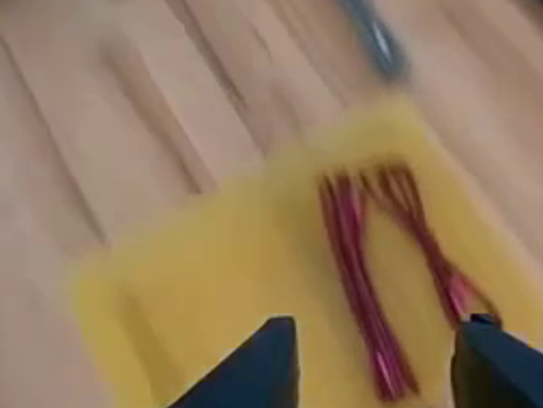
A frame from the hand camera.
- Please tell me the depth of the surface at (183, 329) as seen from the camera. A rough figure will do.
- roughly 50 centimeters
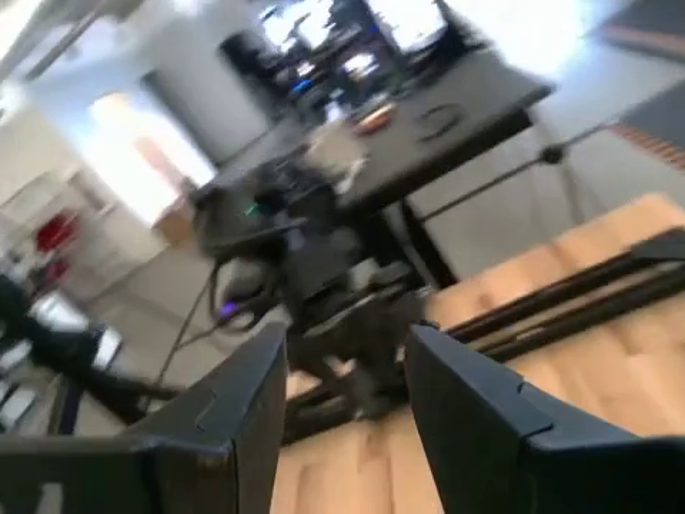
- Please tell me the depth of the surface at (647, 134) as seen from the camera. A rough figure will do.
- roughly 231 centimeters
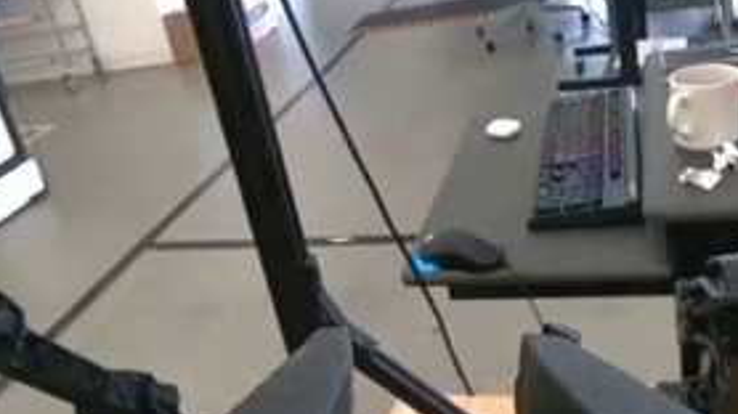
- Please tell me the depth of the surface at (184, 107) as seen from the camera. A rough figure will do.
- roughly 546 centimeters
